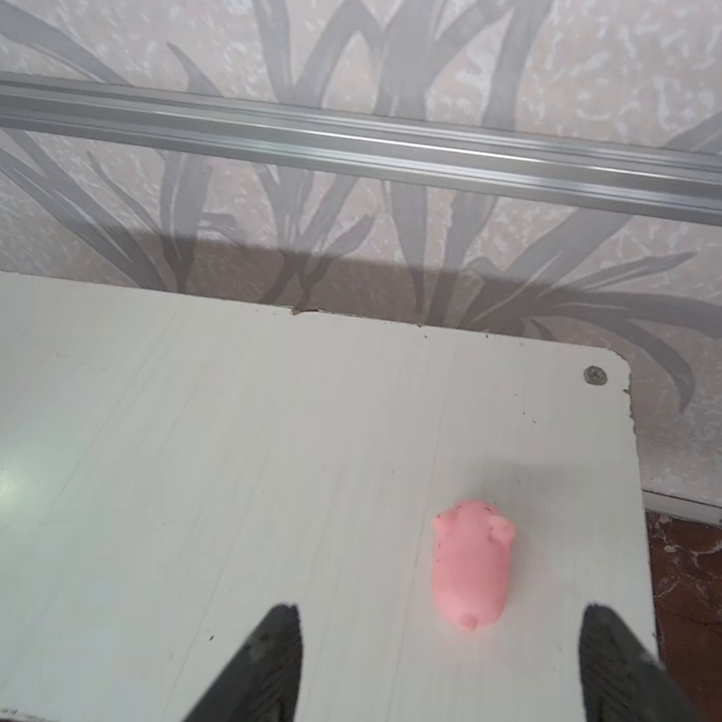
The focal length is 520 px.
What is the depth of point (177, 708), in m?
0.187
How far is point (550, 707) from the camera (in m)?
0.186
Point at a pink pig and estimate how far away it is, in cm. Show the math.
Location: (476, 535)
Opposite edges: (434, 564), (509, 564)
Apparent size = 509 − 434 = 75 px
Physical size ≈ 2.9 cm
Depth = focal length × physical size / apparent size = 520 × 2.9 / 75 = 20.1 cm
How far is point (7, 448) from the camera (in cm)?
25.5
